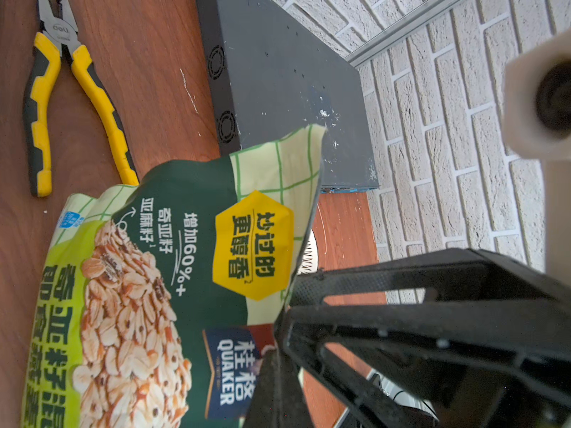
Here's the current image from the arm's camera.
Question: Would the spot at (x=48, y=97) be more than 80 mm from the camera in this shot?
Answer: yes

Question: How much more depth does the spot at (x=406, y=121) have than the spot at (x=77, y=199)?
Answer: 445 mm

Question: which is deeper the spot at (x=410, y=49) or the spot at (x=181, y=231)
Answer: the spot at (x=410, y=49)

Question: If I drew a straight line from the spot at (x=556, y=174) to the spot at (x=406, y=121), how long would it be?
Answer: 626 mm

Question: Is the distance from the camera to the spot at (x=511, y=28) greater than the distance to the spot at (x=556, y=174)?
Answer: yes

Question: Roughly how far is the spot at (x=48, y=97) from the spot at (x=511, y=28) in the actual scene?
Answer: 759 mm

